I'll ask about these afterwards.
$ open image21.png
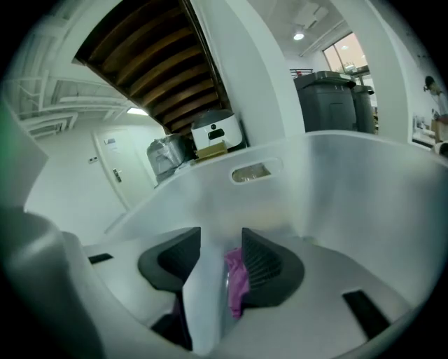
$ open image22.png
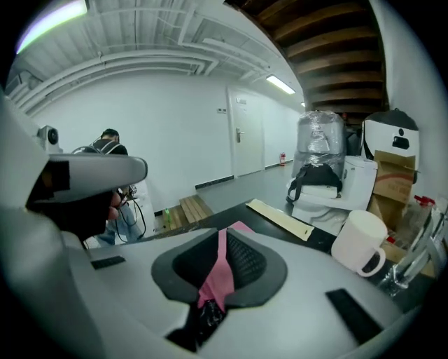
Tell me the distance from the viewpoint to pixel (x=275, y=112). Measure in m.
It's roughly 2.77 meters from the lens.
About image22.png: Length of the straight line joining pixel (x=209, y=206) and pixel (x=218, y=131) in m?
~1.42 meters
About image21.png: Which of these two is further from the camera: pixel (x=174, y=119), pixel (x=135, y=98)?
Pixel (x=174, y=119) is further away.
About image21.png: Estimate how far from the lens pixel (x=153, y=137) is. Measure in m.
3.23 meters or so.
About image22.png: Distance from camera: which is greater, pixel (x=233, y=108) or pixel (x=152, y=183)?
That would be pixel (x=233, y=108).
